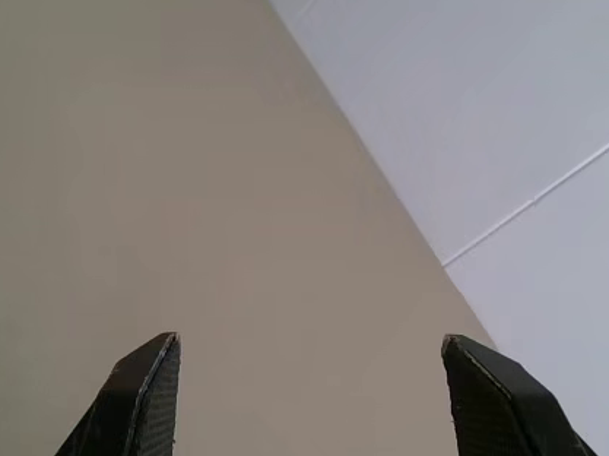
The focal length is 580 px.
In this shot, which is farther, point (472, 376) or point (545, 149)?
point (545, 149)

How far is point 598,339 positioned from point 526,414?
0.628 metres

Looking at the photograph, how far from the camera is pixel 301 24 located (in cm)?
87.0

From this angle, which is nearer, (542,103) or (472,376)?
(472,376)

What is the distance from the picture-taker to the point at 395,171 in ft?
2.516

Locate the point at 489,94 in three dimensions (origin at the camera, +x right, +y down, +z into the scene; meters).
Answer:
(0.214, -0.155, 0.705)

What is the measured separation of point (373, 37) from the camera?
0.800 m

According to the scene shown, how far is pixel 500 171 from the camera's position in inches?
27.37

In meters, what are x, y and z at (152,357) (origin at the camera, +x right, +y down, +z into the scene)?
(-0.024, 0.021, 0.090)

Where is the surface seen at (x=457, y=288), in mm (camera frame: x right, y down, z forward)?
(185, 74, 720)

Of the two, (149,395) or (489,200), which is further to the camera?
(489,200)

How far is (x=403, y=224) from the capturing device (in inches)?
28.71

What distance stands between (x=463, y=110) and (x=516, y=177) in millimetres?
104

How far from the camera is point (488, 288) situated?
2.286 ft

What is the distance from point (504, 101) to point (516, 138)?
0.045 metres

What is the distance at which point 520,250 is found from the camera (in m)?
0.680

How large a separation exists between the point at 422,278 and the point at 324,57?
361 mm

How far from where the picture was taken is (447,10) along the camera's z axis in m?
0.741

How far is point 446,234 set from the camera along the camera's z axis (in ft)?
2.383

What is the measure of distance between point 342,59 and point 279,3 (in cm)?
16.5

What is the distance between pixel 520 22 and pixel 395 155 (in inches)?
8.00
